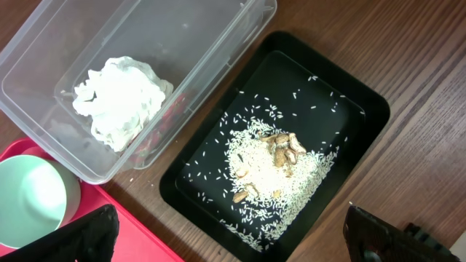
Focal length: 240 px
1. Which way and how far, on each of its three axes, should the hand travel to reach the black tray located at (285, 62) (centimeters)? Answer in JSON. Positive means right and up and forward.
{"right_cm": 7.7, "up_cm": 2.0, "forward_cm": 27.6}
